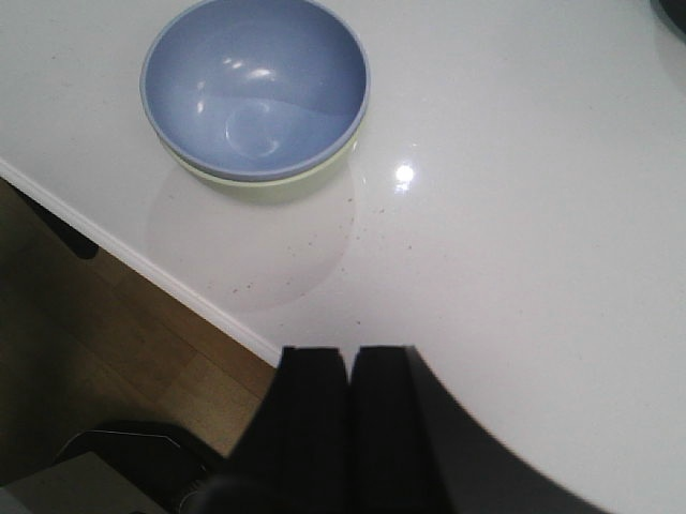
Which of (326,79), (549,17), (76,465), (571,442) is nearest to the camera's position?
(571,442)

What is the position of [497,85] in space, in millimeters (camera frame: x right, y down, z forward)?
(121, -122, 406)

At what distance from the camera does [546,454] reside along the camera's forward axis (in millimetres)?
293

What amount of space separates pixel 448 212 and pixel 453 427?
0.935 ft

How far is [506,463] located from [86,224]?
34.6 cm

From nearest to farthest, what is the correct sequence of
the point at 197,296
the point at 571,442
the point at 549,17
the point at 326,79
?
the point at 571,442 → the point at 197,296 → the point at 326,79 → the point at 549,17

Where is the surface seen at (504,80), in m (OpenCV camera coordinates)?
(0.127, -0.126, 0.408)

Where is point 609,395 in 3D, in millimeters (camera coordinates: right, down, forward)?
(155, 87, 306)

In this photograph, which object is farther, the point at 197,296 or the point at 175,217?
the point at 175,217

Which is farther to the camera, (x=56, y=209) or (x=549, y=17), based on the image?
(x=549, y=17)

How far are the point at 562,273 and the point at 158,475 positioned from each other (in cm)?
88.0

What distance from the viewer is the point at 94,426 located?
1136 millimetres

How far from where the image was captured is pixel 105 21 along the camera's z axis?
17.30 inches

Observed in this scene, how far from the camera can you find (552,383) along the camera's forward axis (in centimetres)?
30.9

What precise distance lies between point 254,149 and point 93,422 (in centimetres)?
101.5

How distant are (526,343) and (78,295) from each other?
3.939 ft

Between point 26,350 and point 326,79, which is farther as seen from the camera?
point 26,350

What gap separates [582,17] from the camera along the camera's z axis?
0.44 m

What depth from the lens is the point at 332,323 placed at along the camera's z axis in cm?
32.6

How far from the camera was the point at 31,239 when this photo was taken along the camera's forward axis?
132.9 centimetres

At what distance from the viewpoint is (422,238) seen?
350mm

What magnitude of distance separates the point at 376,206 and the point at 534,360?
0.14 metres

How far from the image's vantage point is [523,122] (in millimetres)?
390
